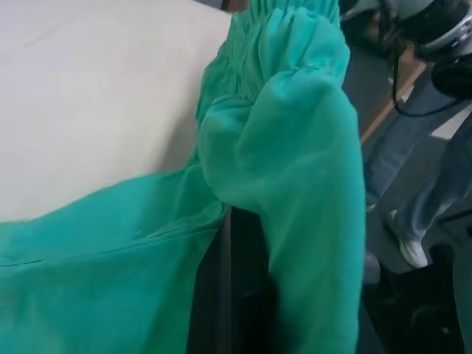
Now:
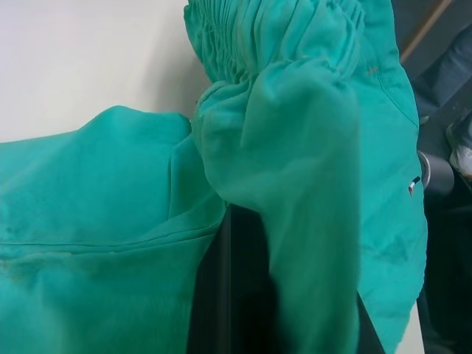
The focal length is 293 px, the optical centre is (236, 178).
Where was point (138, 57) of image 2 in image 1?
[115, 142]
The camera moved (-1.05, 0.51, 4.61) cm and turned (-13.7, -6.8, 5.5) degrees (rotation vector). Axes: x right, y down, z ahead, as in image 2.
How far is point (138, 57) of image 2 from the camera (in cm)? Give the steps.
In image 1: (115, 142)
Lens distortion: small
With the camera's turn undone = (115, 142) rotated by (13.7, 6.8, -5.5) degrees = (142, 81)
Disparity in y = 81 - 57 = 24 px
Pixels from centre = 81 - 178 = -97 px
Depth = (focal length * move down - pixels from centre * move ahead) / disparity = (293 * 0.51 - (-97) * 4.61) / 24 = (149.43 - (-447.17)) / 24 = 596.6 / 24 = 24.9 cm
